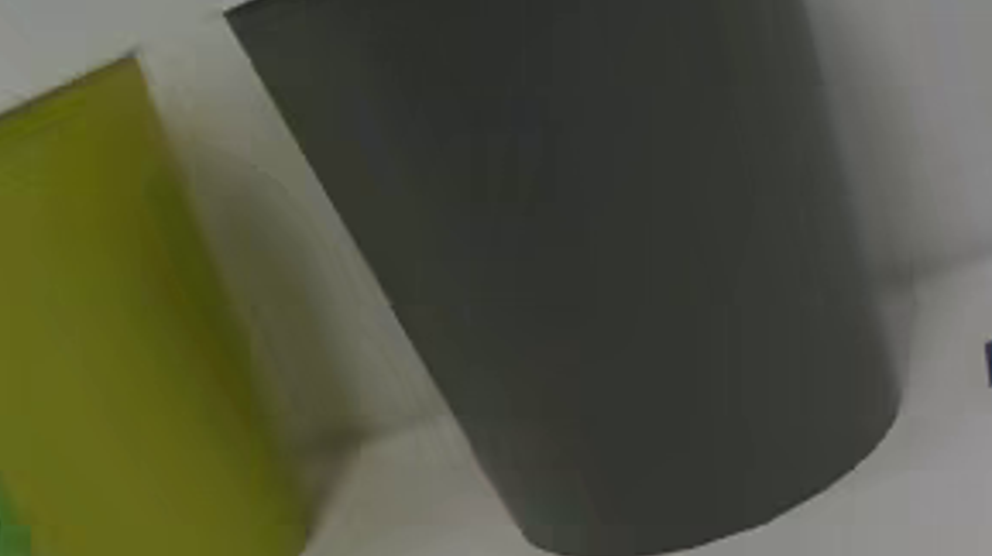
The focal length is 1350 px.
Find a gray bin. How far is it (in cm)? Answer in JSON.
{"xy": [602, 163], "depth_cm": 41.4}
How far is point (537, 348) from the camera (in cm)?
44.4
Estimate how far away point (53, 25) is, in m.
0.645
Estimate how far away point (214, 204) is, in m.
0.665
